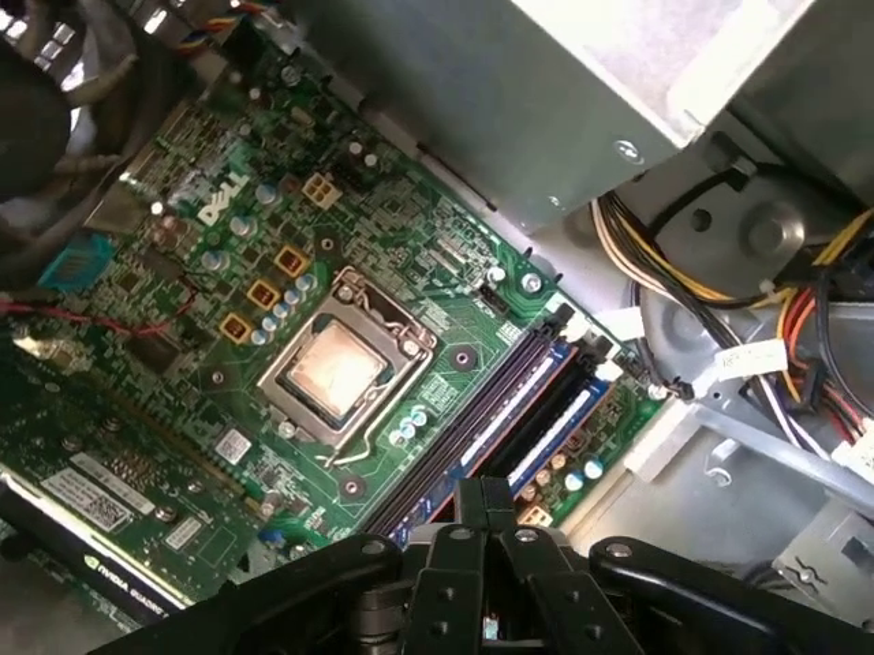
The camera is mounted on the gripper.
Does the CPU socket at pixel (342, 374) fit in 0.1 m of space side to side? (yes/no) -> yes
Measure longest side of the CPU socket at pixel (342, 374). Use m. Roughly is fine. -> Best guess, 0.07 m.
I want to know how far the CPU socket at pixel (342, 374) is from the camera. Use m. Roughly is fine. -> That's 0.23 m.
